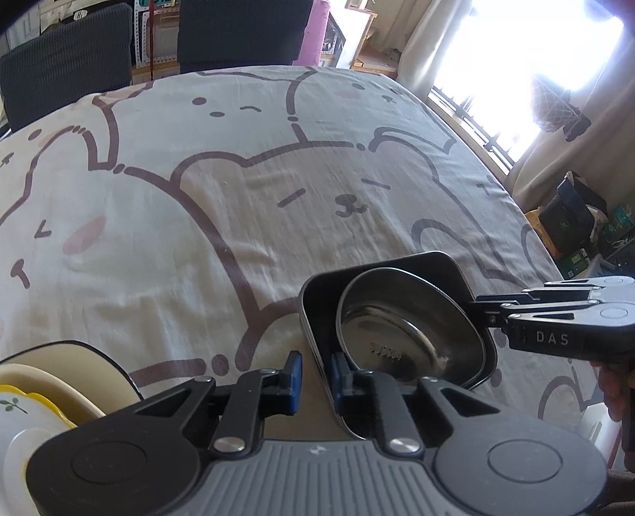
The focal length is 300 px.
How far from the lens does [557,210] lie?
124.1 cm

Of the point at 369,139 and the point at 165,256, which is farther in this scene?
the point at 369,139

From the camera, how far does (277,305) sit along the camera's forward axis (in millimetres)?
218

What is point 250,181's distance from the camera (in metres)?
0.27

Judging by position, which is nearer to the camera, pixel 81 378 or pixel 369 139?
pixel 81 378

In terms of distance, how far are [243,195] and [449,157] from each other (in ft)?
1.07

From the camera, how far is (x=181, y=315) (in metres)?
0.20

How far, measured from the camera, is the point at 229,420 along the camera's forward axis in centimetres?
6.9

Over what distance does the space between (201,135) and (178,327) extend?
0.22 meters

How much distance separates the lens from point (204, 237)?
22.8 centimetres

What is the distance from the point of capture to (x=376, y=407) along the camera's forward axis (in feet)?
0.26

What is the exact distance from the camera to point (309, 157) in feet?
0.99

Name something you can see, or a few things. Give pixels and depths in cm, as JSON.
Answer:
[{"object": "round shiny steel bowl", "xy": [401, 337], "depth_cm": 18.6}]

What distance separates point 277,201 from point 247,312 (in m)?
0.11

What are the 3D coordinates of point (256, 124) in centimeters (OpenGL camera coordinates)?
(-7.2, 19.9, -31.1)

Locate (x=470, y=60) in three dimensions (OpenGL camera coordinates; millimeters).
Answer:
(1357, 2017, -1752)

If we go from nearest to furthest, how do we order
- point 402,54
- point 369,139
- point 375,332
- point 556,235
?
point 375,332 → point 369,139 → point 556,235 → point 402,54

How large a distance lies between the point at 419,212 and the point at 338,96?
0.24 meters
